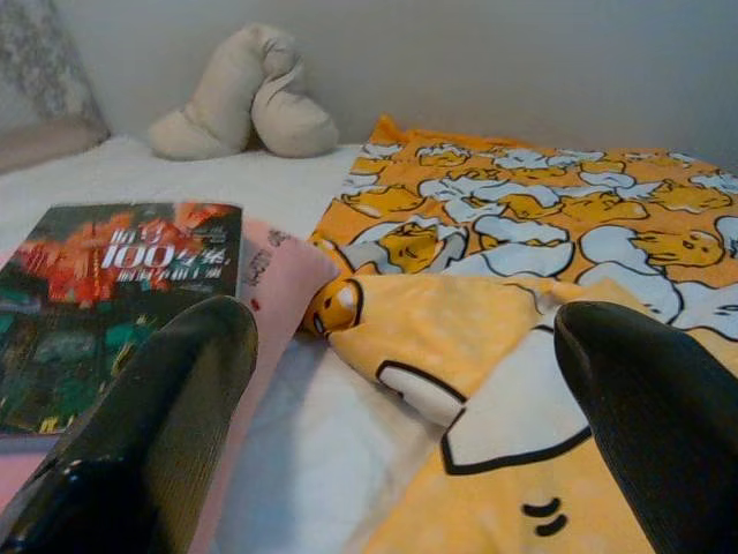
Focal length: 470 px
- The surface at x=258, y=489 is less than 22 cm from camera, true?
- no
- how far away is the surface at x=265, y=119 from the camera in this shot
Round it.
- 112 cm
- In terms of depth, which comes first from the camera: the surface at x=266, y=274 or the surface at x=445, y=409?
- the surface at x=445, y=409
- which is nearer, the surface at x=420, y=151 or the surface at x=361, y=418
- the surface at x=361, y=418
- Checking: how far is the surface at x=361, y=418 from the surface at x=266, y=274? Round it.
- 13 cm
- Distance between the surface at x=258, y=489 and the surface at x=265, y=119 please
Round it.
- 98 cm
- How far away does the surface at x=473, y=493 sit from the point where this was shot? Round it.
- 24 cm
